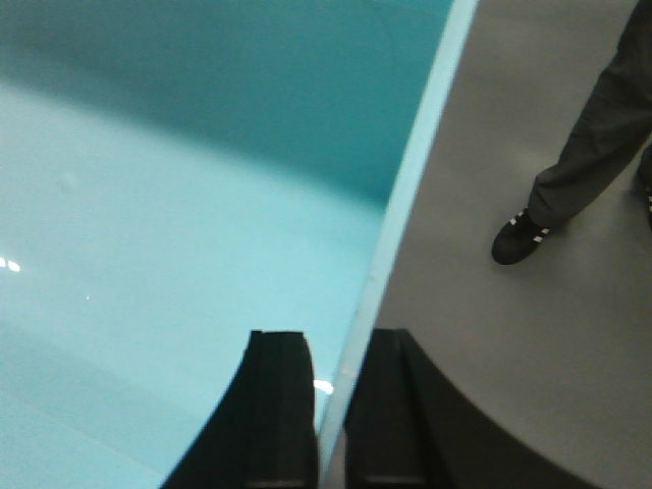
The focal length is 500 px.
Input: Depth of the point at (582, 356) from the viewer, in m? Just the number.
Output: 1.189
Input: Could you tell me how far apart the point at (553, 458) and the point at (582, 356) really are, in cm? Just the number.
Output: 24.8
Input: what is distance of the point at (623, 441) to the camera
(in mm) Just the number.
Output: 1081
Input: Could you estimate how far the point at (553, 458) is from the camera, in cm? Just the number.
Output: 108.1
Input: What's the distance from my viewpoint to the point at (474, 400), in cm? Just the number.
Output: 114.6
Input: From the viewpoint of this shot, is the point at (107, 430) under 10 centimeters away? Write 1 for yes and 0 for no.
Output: 0
